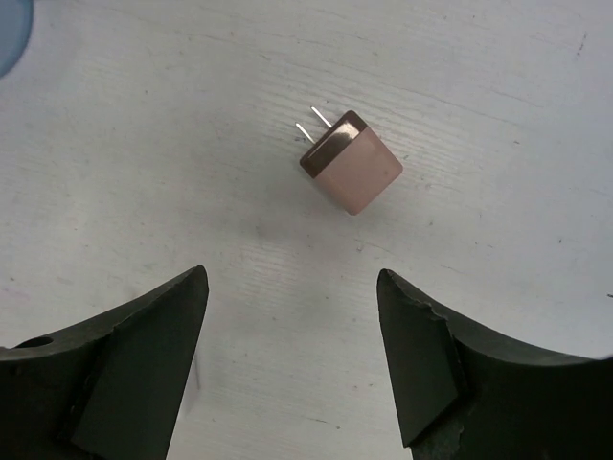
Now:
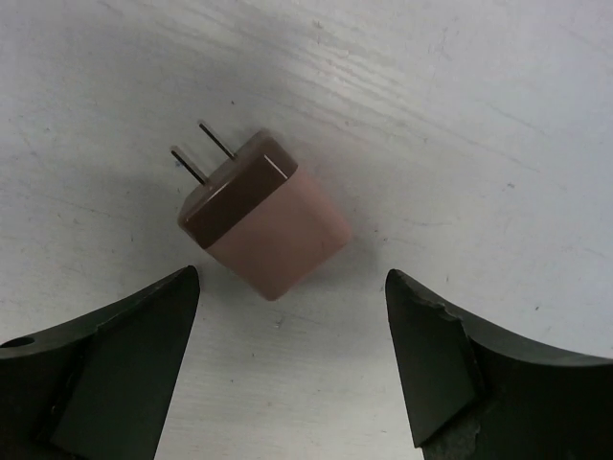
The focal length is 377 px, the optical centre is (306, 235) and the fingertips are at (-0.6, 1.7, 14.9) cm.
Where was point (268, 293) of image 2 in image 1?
[351, 210]
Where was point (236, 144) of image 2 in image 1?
[332, 119]
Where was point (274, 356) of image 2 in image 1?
[356, 278]
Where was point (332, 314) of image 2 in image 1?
[398, 244]
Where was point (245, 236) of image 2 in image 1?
[335, 171]
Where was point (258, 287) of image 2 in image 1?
[344, 206]
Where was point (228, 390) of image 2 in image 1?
[324, 306]
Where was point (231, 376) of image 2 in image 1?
[326, 293]
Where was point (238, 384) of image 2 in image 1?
[331, 301]
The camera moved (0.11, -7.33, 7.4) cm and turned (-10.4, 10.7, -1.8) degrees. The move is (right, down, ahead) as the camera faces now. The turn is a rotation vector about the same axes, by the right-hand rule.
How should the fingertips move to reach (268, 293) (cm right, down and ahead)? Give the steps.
In image 1: (351, 210)
Lens distortion: small
Corrected for the turn = (351, 210) rotated by (10.4, -10.7, 1.8) degrees = (282, 140)
Parallax in y = 140 − 293 = -153 px
Pixels from centre = 140 − 235 = -95 px
Depth = (focal length × move down − pixels from centre × move ahead) ÷ parallax = (377 × (-7.33) − (-95) × 7.4) ÷ (-153) = (-2763.41 − (-703)) ÷ (-153) = -2060.41 ÷ (-153) = 13.5 cm
Right of the camera = (x − centre x) × depth ÷ focal length = (268 − 306) × 13.5 ÷ 377 = -1.4 cm
Down from the camera = (y − centre y) × depth ÷ focal length = (293 − 235) × 13.5 ÷ 377 = 2.1 cm
From the fingertips = (right, down, depth) − fingertips = (-1.4, 2.1, 13.5) − (-0.6, 1.7, 14.9) = (-0.8, 0.4, -1.4) cm
Would the fingertips close on that exact spot? yes
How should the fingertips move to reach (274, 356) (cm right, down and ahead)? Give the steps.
In image 1: (356, 278)
Lens distortion: small
Corrected for the turn = (356, 278) rotated by (10.4, -10.7, 1.8) degrees = (285, 210)
Parallax in y = 210 − 356 = -146 px
Pixels from centre = 210 − 235 = -25 px
Depth = (focal length × move down − pixels from centre × move ahead) ÷ parallax = (377 × (-7.33) − (-25) × 7.4) ÷ (-146) = (-2763.41 − (-185)) ÷ (-146) = -2578.41 ÷ (-146) = 17.7 cm
Right of the camera = (x − centre x) × depth ÷ focal length = (274 − 306) × 17.7 ÷ 377 = -1.5 cm
Down from the camera = (y − centre y) × depth ÷ focal length = (356 − 235) × 17.7 ÷ 377 = 5.7 cm
From the fingertips = (right, down, depth) − fingertips = (-1.5, 5.7, 17.7) − (-0.6, 1.7, 14.9) = (-0.9, 4.0, 2.8) cm
Would the fingertips close on that exact spot? no
